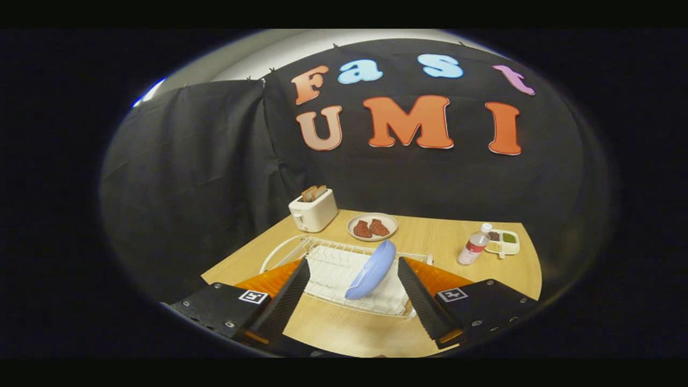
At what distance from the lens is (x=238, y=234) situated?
0.819 m

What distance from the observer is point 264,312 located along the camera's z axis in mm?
61

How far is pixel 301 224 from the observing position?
56.9 centimetres

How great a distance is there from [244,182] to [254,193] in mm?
113

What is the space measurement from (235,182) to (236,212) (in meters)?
0.219

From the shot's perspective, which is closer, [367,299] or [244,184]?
[367,299]

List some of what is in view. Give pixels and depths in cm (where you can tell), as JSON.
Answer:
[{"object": "bottle", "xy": [474, 245], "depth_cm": 28.6}, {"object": "white toaster", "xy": [314, 210], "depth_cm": 53.1}, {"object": "small snack tray", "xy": [503, 242]}, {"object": "white wire rack", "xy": [334, 265]}, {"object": "blue plate", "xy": [372, 270]}, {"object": "beige dish", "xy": [372, 226]}]

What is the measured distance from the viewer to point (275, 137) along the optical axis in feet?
2.371

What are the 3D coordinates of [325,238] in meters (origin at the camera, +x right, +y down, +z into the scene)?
(-0.109, 0.040, 0.535)

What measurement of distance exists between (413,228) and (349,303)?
1.194 feet

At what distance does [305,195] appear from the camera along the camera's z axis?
22.07 inches

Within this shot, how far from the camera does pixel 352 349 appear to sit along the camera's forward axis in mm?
227

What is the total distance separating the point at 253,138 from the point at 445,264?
4.097ft

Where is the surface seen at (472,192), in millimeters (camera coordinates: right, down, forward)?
(547, -164, 461)

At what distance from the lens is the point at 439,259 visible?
37.9cm

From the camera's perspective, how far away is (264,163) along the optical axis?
0.781 meters
